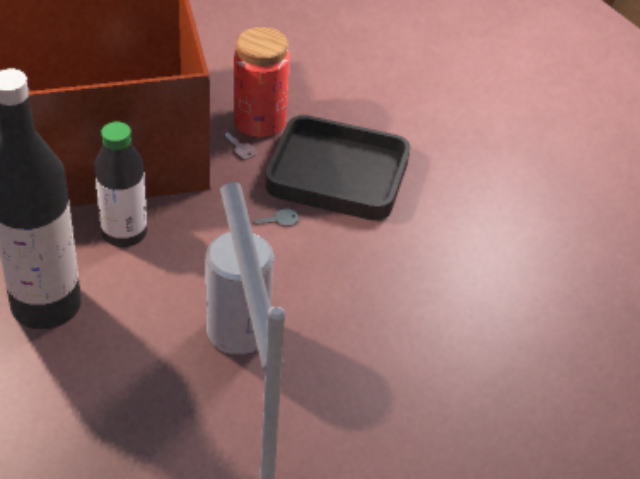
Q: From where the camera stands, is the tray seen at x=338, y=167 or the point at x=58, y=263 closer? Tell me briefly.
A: The point at x=58, y=263 is closer.
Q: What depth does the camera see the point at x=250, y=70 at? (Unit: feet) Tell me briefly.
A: About 4.4 ft from the camera.
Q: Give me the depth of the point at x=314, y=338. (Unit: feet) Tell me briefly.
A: Depth: 4.0 ft.
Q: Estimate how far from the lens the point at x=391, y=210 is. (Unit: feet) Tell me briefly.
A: 4.4 ft or so.
